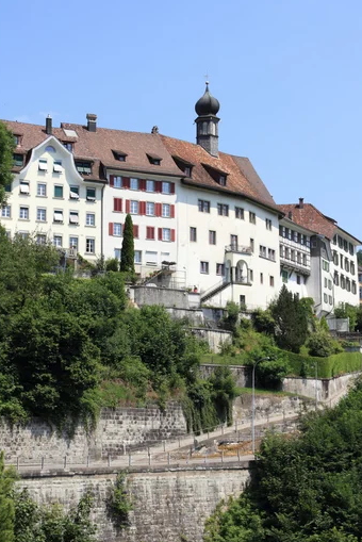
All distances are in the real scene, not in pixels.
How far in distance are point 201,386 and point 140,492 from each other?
1897 cm

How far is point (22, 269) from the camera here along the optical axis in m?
61.6

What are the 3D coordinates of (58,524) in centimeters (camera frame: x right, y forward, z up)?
(-479, 4408, -987)

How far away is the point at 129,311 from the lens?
231 feet

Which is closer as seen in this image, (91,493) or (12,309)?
(91,493)

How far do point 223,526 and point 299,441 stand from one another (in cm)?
620

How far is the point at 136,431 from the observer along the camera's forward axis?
60392mm

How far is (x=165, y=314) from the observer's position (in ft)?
230

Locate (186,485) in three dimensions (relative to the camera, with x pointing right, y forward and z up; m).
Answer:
(0.26, 50.96, -9.63)

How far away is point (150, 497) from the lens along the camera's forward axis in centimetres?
4917

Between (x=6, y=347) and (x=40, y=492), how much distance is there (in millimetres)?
12903

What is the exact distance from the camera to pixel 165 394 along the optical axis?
6390cm

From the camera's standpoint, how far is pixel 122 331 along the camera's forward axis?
66.3 m

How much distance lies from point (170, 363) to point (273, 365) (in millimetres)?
10695

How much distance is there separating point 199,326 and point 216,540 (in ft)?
94.5

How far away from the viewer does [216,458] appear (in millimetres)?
55489

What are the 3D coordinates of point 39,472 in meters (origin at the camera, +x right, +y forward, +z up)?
(-5.68, 45.61, -8.11)

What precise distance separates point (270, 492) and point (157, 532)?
20.2 feet

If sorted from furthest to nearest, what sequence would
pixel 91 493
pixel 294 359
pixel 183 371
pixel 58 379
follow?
pixel 294 359 → pixel 183 371 → pixel 58 379 → pixel 91 493

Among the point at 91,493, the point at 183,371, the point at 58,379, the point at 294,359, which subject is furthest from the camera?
the point at 294,359

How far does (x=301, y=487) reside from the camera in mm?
51398

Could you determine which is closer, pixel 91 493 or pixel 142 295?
pixel 91 493

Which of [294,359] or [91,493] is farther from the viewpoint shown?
[294,359]
